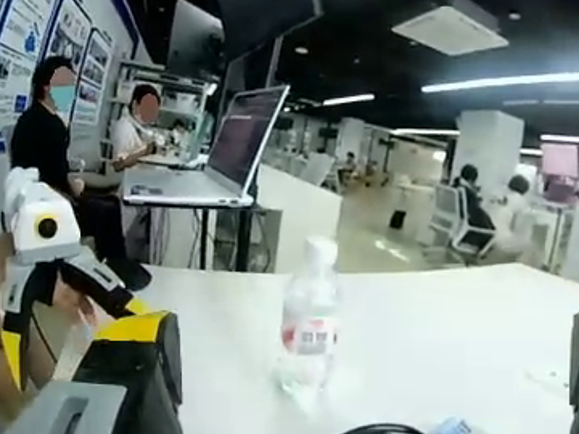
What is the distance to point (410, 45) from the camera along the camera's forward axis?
12.182 ft

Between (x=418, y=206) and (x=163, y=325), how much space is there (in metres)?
4.521

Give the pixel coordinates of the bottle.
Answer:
(309, 323)

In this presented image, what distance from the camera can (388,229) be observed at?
4.494 metres

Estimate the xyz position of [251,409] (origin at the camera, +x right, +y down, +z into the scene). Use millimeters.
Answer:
(-50, 199, 315)

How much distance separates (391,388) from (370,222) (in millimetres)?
4309

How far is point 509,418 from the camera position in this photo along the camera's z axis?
0.916ft

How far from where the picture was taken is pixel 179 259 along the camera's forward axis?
184.8cm

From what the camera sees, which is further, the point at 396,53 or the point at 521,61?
the point at 396,53

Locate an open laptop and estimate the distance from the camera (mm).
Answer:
[235, 140], 800 mm

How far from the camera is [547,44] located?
250.1 centimetres

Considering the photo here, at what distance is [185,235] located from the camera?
1817 millimetres

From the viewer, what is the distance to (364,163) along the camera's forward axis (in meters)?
5.152

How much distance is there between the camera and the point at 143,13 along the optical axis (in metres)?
4.075

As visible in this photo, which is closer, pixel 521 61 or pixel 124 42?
pixel 521 61

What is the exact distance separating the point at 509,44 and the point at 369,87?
256.9 centimetres

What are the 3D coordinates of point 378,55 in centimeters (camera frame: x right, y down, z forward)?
(118.6, -225.2, 425.4)

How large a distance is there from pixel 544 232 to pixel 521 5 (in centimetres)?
231.8

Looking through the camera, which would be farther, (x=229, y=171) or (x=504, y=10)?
(x=504, y=10)
